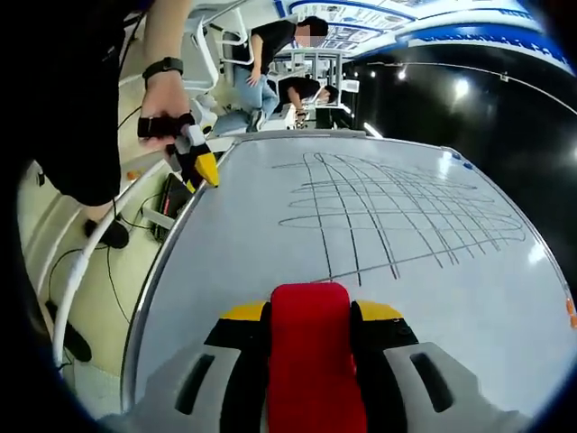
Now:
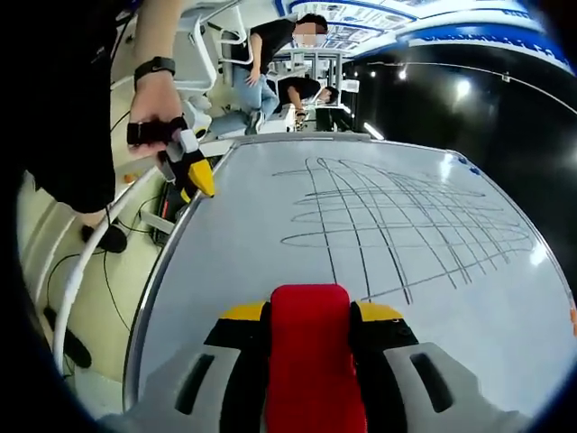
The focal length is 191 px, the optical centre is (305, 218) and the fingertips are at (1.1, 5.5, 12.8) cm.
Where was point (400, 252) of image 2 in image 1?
[389, 233]
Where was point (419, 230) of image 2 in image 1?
[408, 216]
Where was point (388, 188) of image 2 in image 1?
[379, 180]
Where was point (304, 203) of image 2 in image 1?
[300, 191]
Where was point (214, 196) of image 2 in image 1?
[217, 186]
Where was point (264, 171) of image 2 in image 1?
[264, 165]
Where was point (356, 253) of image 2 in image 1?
[347, 234]
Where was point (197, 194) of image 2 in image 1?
[202, 184]
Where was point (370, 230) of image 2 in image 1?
[361, 214]
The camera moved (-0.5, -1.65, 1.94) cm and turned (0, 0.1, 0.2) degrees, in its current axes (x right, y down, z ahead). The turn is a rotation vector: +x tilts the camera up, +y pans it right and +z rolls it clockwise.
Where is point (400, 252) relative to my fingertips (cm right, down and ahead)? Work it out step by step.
Match in image 1: (389, 233)
Lens distortion: too large to triangulate
Depth ≈ 16.5 cm
Right of the camera ≈ 9.2 cm
Down from the camera ≈ 3.2 cm
Offset = (right, down, depth) - fingertips = (9.2, 3.2, 16.5) - (1.1, 5.5, 12.8) = (8.1, -2.3, 3.7) cm
Would the fingertips close on that exact spot? no
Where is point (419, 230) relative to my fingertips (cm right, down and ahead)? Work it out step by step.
Match in image 1: (408, 216)
Lens distortion: too large to triangulate
Depth ≈ 18.5 cm
Right of the camera ≈ 12.7 cm
Down from the camera ≈ 1.3 cm
Offset = (right, down, depth) - fingertips = (12.7, 1.3, 18.5) - (1.1, 5.5, 12.8) = (11.6, -4.2, 5.7) cm
Would the fingertips close on that exact spot? no
